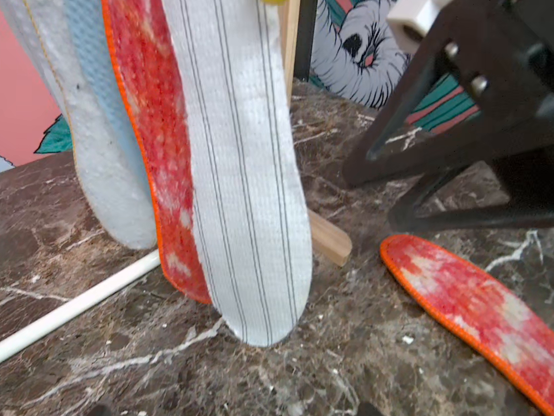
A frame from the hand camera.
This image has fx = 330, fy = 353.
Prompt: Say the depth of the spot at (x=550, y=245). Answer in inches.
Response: About 14.7 inches from the camera.

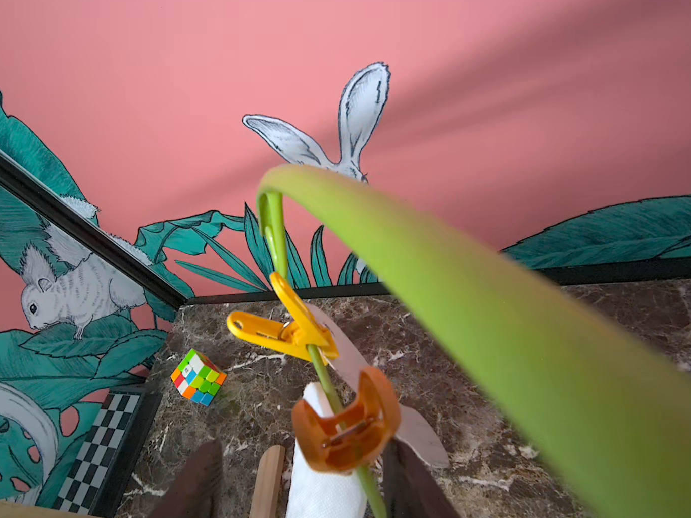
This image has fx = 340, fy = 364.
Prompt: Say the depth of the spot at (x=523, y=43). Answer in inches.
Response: About 11.2 inches from the camera.

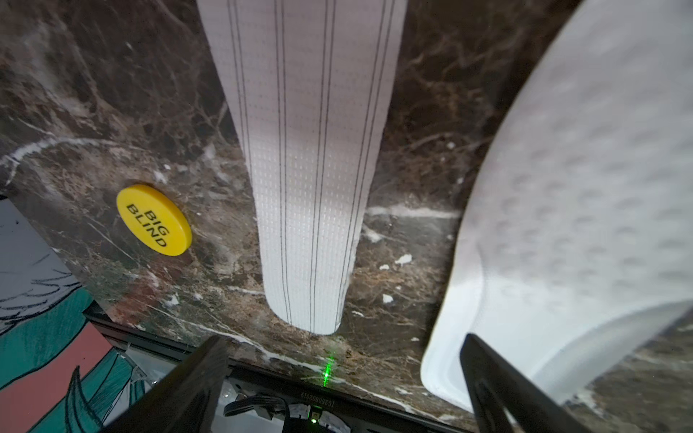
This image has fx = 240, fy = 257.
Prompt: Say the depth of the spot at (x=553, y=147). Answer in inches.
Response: About 3.1 inches from the camera.

